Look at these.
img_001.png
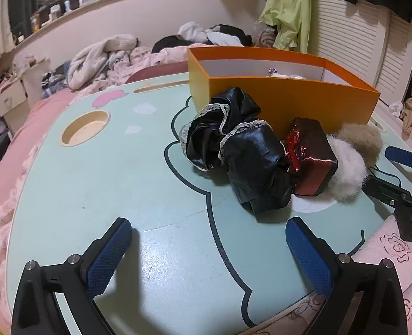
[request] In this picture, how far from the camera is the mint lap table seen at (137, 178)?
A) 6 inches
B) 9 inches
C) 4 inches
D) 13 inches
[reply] A) 6 inches
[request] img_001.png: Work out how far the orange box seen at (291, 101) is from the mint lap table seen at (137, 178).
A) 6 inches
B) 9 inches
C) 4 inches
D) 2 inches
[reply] A) 6 inches
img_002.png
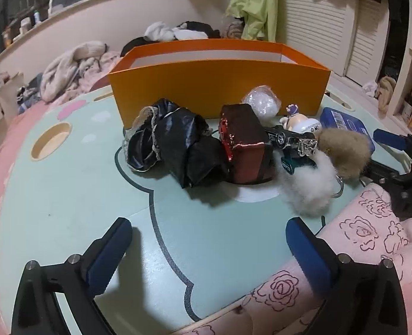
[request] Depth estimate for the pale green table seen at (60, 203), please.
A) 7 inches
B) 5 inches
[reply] B) 5 inches
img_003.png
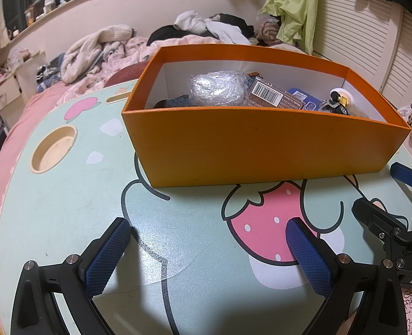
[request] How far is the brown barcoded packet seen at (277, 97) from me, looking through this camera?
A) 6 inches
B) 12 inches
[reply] A) 6 inches
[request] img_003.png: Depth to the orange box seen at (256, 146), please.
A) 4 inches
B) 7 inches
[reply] A) 4 inches
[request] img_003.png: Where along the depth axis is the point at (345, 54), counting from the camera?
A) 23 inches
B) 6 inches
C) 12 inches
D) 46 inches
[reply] A) 23 inches
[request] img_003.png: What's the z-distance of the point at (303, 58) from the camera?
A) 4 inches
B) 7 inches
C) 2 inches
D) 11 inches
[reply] B) 7 inches
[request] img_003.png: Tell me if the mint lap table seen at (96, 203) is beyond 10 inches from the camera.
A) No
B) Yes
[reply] A) No
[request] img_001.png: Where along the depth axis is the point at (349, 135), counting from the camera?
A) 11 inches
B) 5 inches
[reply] B) 5 inches
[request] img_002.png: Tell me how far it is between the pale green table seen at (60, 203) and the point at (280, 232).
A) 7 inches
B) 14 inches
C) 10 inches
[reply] A) 7 inches
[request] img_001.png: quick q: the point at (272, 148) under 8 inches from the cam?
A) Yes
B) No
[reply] A) Yes
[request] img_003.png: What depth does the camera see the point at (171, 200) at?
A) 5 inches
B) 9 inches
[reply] A) 5 inches
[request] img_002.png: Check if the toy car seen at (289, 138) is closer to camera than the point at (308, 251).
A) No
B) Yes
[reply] A) No
